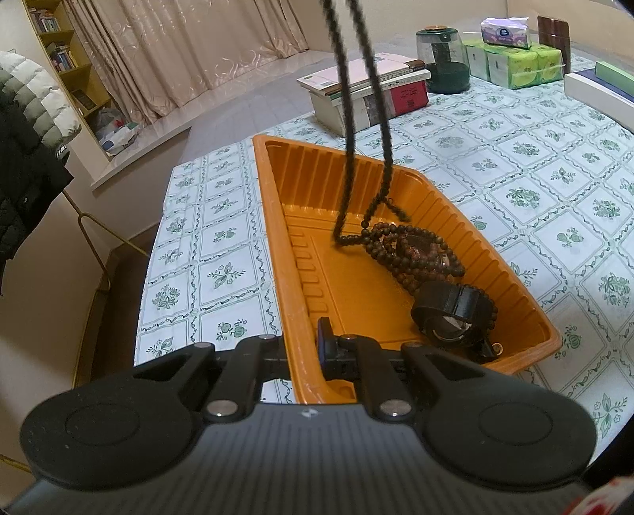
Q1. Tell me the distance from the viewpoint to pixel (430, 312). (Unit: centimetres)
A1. 19.7cm.

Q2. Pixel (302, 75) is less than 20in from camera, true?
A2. no

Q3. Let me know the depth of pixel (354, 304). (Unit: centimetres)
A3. 22.0cm from the camera.

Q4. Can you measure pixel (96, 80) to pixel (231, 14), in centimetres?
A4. I'd say 108.7cm.

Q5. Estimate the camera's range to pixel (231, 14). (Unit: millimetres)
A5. Roughly 1464mm from the viewpoint.

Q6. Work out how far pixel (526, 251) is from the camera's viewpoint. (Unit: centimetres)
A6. Close to 25.9cm.

